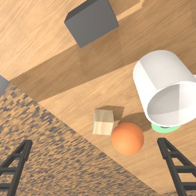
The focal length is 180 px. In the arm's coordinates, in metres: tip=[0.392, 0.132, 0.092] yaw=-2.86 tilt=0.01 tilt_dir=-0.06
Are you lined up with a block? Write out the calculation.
Block: pixel (91, 21)
Going straight down, the gripper lands at: (93, 50)
Error right in the image ≈ -0.003 m
Error up in the image ≈ 0.059 m
Image right, in the arm's axes = (cos(yaw), sin(yaw)) = (cos(-2.86), sin(-2.86)) = (-0.961, -0.278)
Image up, in the arm's axes = (-sin(yaw), cos(yaw)) = (0.278, -0.961)
Move = error right * image right + error up * image up = -0.003 * (-0.961, -0.278) + 0.059 * (0.278, -0.961) = (0.019, -0.056) m
Target = tip + move = (0.392, 0.132) + (0.019, -0.056) = (0.411, 0.076) m
Distance to move = sqrt(0.019^2 + (-0.056)^2) = 0.059 m
Lined up (within 0.02 m)? 0.059 >= 0.02, so no
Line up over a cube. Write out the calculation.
Cube: pixel (103, 122)
Going straight down, the gripper lands at: (93, 50)
Error right in the image ≈ 0.017 m
Error up in the image ≈ -0.129 m
Image right, in the arm's axes = (cos(yaw), sin(yaw)) = (cos(-2.86), sin(-2.86)) = (-0.961, -0.278)
Image up, in the arm's axes = (-sin(yaw), cos(yaw)) = (0.278, -0.961)
Move = error right * image right + error up * image up = 0.017 * (-0.961, -0.278) + (-0.129) * (0.278, -0.961) = (-0.052, 0.119) m
Target = tip + move = (0.392, 0.132) + (-0.052, 0.119) = (0.340, 0.251) m
Distance to move = sqrt((-0.052)^2 + 0.119^2) = 0.130 m
Lined up already (within 0.02 m)? 0.130 >= 0.02, so no
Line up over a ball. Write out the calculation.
Ball: pixel (127, 138)
Going straight down, the gripper lands at: (93, 50)
Error right in the image ≈ 0.064 m
Error up in the image ≈ -0.155 m
Image right, in the arm's axes = (cos(yaw), sin(yaw)) = (cos(-2.86), sin(-2.86)) = (-0.961, -0.278)
Image up, in the arm's axes = (-sin(yaw), cos(yaw)) = (0.278, -0.961)
Move = error right * image right + error up * image up = 0.064 * (-0.961, -0.278) + (-0.155) * (0.278, -0.961) = (-0.105, 0.131) m
Target = tip + move = (0.392, 0.132) + (-0.105, 0.131) = (0.287, 0.263) m
Distance to move = sqrt((-0.105)^2 + 0.131^2) = 0.168 m
Lined up already (within 0.02 m)? 0.168 >= 0.02, so no
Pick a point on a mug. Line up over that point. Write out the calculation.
Mug: pixel (173, 97)
Going straight down, the gripper lands at: (93, 50)
Error right in the image ≈ 0.133 m
Error up in the image ≈ -0.070 m
Image right, in the arm's axes = (cos(yaw), sin(yaw)) = (cos(-2.86), sin(-2.86)) = (-0.961, -0.278)
Image up, in the arm's axes = (-sin(yaw), cos(yaw)) = (0.278, -0.961)
Move = error right * image right + error up * image up = 0.133 * (-0.961, -0.278) + (-0.070) * (0.278, -0.961) = (-0.147, 0.030) m
Target = tip + move = (0.392, 0.132) + (-0.147, 0.030) = (0.245, 0.162) m
Distance to move = sqrt((-0.147)^2 + 0.030^2) = 0.150 m
Lined up already (within 0.02 m)? 0.150 >= 0.02, so no
